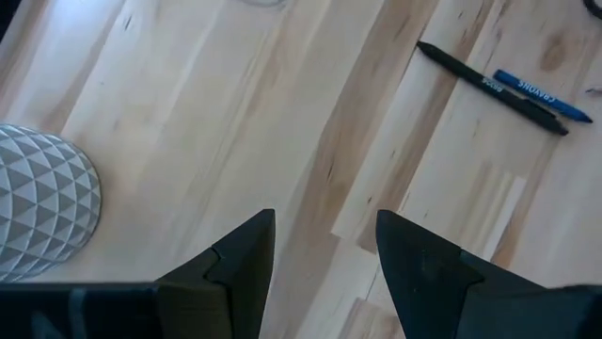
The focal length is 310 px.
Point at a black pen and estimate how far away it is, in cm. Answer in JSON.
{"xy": [528, 108], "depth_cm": 25.3}
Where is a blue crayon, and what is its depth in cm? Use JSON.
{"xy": [521, 86], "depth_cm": 25.4}
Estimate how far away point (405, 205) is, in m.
0.260
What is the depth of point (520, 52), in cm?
25.9
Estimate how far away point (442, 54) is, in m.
0.259
